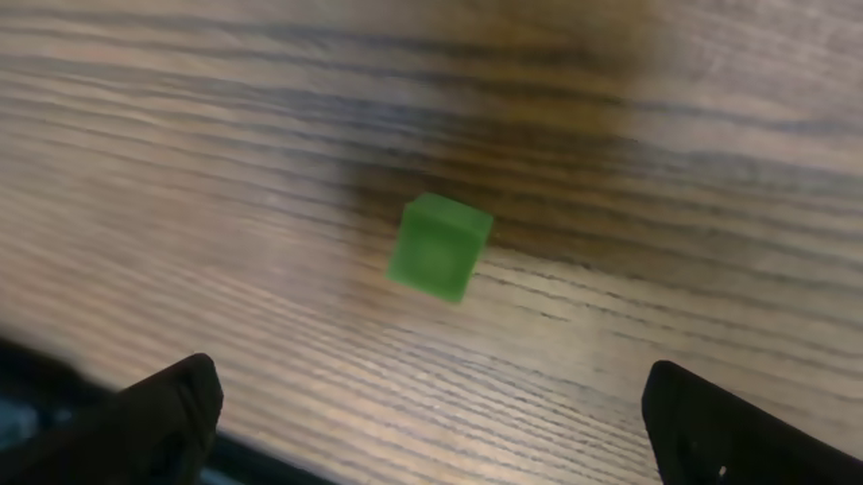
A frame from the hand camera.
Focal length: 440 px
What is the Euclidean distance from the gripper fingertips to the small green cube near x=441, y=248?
4.6 cm
